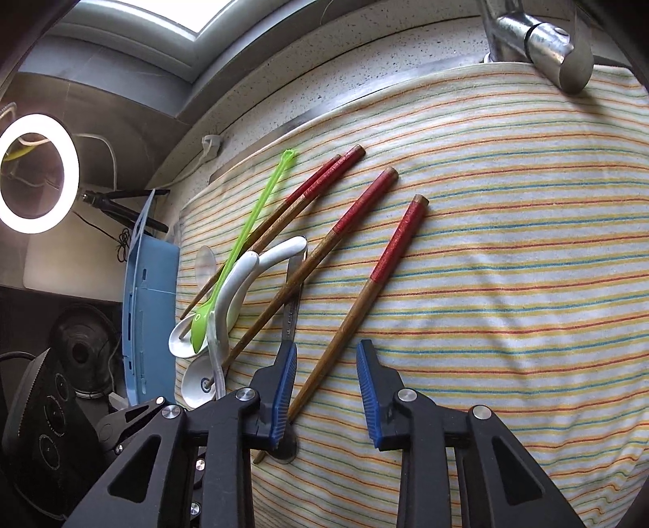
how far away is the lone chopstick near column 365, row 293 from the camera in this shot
0.118 meters
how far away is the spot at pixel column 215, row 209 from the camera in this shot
0.231 meters
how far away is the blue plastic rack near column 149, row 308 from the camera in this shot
0.252 meters
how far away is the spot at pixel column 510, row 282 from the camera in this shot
0.084 meters
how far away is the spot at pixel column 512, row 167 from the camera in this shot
0.084 meters
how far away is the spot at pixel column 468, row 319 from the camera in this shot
0.093 meters
